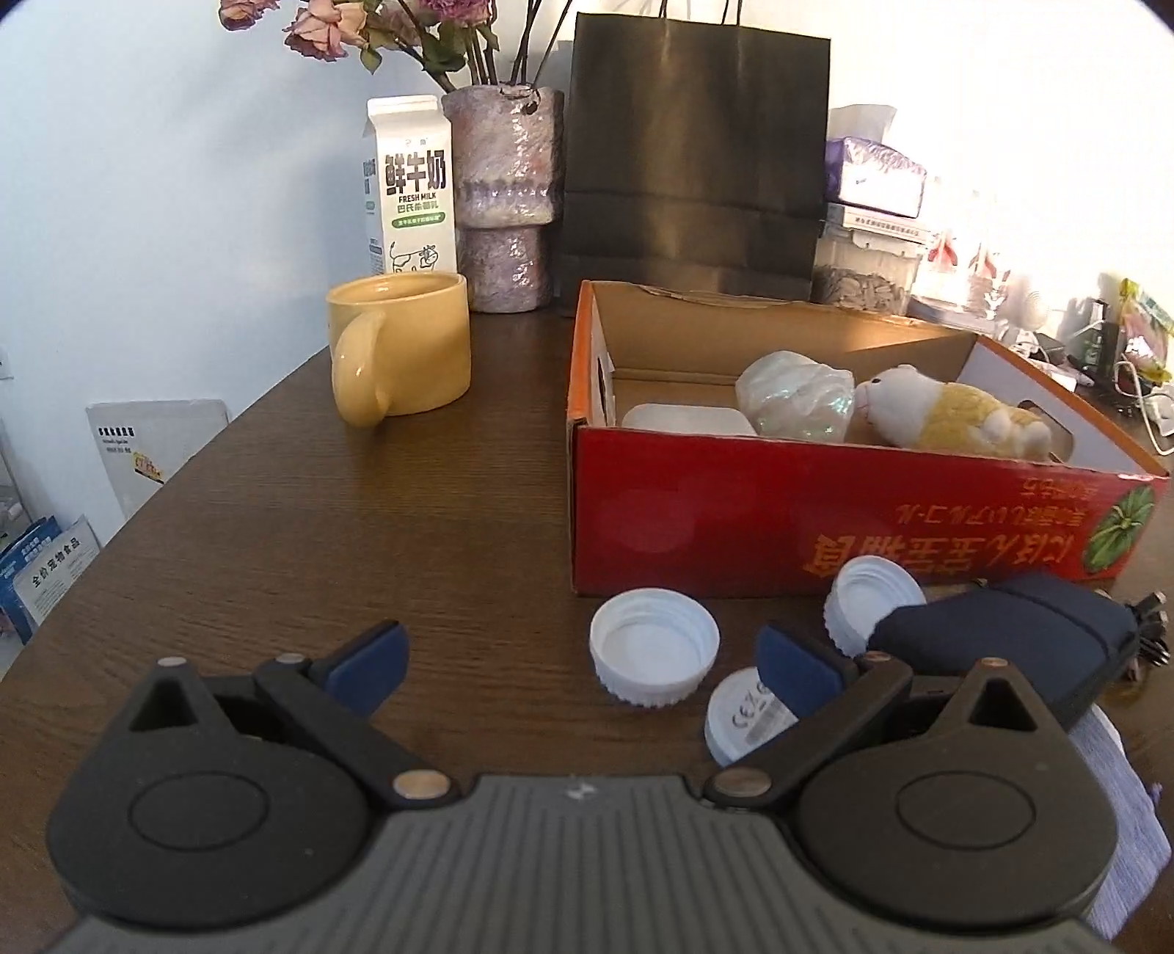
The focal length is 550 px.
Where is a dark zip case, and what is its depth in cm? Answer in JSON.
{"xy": [1028, 646], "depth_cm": 11.8}
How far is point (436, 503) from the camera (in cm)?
25.7
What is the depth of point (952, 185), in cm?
48.9
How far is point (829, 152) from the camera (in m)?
0.42
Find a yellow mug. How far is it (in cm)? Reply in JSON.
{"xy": [400, 349], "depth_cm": 30.8}
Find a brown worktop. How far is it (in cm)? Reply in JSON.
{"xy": [309, 514], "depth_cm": 24.6}
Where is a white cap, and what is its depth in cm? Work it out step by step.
Location: (655, 654)
Edge pixels: (588, 640), (716, 656)
Apparent span = sqrt((716 - 588)^2 + (656 - 640)^2) = 129 px
Actual span ≈ 4.0 cm
Distance from the camera = focal length * actual span / apparent span = 550 * 4.0 / 129 = 17.1 cm
